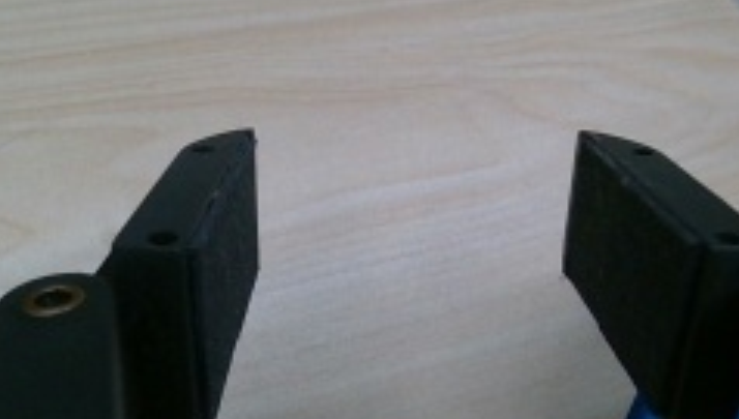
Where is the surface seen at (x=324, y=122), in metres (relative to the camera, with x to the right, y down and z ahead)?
(-0.012, -0.023, 0.176)

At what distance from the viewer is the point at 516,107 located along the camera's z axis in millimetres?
185

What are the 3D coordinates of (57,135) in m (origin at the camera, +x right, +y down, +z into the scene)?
(-0.077, -0.019, 0.165)

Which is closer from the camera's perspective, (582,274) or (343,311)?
(582,274)

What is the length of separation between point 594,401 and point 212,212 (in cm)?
9.9

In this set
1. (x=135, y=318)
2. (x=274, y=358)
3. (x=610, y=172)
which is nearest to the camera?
(x=135, y=318)

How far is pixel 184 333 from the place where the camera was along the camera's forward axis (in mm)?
77

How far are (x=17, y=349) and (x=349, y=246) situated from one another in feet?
0.320

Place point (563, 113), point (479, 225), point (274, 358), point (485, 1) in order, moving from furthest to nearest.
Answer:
point (485, 1) > point (563, 113) > point (479, 225) > point (274, 358)

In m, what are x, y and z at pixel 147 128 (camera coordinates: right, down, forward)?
(-0.056, -0.020, 0.169)

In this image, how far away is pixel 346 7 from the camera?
0.199m

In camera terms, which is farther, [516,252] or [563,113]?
[563,113]

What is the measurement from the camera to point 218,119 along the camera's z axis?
0.172 m

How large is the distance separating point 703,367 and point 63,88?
158 millimetres

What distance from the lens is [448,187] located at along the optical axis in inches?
6.65

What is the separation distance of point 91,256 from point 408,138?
82 mm

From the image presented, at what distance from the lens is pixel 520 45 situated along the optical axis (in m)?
0.199

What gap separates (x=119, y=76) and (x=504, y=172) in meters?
0.104

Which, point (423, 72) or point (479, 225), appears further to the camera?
point (423, 72)

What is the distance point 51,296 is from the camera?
0.239 feet

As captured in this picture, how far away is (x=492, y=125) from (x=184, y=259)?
0.122 metres

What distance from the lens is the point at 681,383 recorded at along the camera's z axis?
0.082 meters

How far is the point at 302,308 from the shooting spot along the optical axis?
14.8 cm
